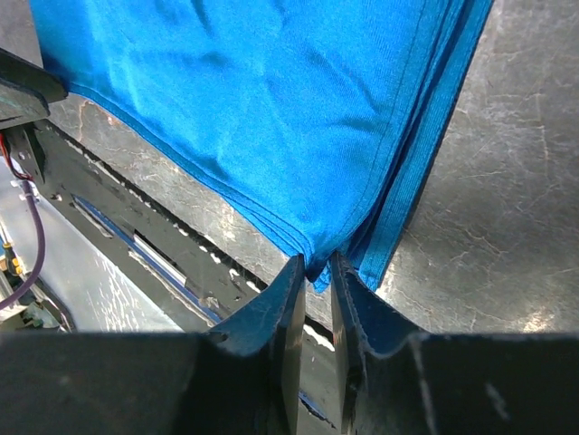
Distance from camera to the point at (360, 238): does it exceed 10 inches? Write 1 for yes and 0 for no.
0
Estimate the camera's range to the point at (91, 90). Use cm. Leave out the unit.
25.1
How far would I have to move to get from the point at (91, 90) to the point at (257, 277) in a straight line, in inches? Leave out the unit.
6.1
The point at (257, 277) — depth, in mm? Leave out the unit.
227
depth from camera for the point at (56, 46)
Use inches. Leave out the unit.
9.6
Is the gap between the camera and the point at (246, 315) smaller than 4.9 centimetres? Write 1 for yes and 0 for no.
0
